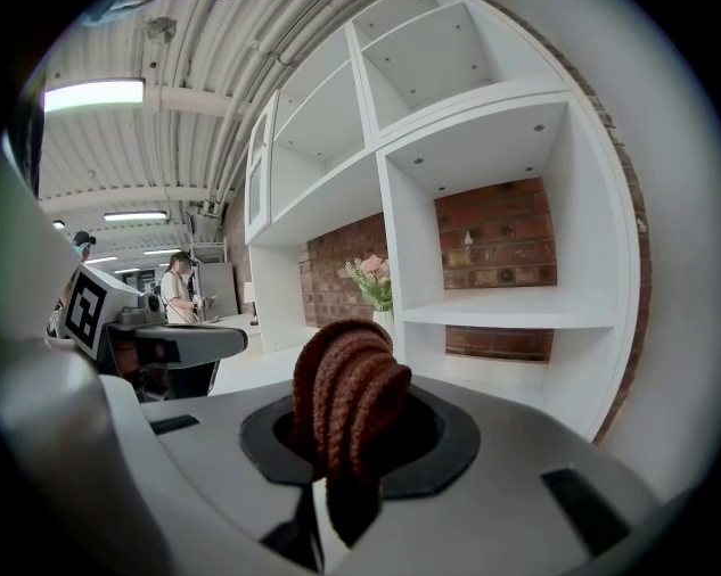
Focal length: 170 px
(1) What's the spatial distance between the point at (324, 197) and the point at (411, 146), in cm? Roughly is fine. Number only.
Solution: 24
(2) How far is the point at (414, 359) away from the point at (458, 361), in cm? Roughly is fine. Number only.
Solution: 24
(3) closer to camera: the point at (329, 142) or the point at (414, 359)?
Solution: point at (414, 359)
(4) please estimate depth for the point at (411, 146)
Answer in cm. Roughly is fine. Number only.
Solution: 19
